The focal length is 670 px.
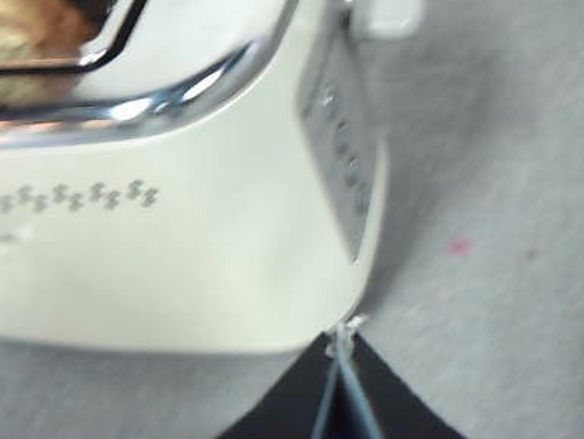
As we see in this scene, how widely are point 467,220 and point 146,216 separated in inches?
7.49

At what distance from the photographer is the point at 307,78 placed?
9.20 inches

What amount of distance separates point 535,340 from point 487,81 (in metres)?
0.175

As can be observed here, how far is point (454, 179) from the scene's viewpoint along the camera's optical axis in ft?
1.237

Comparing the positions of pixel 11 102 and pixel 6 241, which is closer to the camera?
pixel 11 102

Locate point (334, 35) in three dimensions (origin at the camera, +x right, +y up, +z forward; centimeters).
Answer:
(1.6, 7.1, 25.7)

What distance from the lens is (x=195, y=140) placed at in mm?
207

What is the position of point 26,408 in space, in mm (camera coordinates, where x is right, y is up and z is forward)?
(-139, -99, 371)

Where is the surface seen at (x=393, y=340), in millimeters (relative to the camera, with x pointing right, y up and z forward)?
(50, -60, 332)

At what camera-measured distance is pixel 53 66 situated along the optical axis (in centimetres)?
21.7

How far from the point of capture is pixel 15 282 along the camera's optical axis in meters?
0.304

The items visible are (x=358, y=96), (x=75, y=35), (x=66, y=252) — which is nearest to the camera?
(x=75, y=35)

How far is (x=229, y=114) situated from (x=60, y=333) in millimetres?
197

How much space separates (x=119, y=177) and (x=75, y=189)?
0.063 feet

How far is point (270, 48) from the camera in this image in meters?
0.209

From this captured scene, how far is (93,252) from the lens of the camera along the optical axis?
0.868 feet

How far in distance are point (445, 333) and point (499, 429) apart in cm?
5.2

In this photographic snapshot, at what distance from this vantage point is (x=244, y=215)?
241 millimetres

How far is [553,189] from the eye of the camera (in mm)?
355

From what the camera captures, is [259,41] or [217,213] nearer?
[259,41]

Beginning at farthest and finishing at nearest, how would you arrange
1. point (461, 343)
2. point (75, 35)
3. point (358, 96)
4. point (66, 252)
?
point (461, 343) → point (358, 96) → point (66, 252) → point (75, 35)

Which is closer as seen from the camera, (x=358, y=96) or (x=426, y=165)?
(x=358, y=96)

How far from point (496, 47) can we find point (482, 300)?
18.4 centimetres
